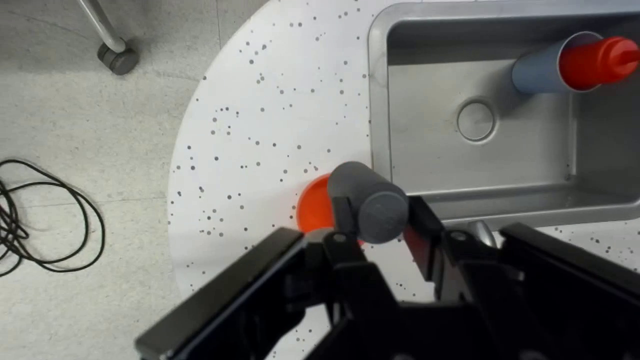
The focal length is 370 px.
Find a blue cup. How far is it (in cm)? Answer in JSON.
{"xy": [537, 72], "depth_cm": 33.0}
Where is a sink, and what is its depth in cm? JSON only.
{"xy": [378, 110], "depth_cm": 28.7}
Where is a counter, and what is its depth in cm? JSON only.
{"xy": [280, 165], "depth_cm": 28.9}
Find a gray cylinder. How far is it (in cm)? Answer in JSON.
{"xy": [360, 182], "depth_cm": 17.5}
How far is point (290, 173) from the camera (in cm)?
29.1
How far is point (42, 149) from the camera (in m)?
0.795
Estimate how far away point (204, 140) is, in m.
0.281
